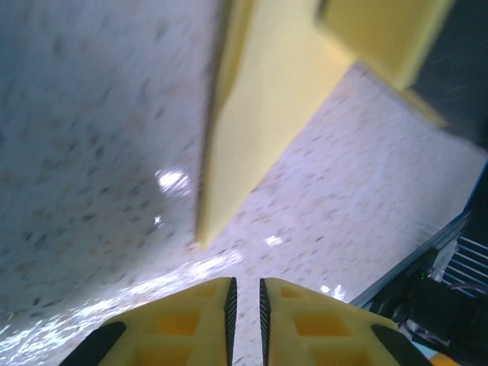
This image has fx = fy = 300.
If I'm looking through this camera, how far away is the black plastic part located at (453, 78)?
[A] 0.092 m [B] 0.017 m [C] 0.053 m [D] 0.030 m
A
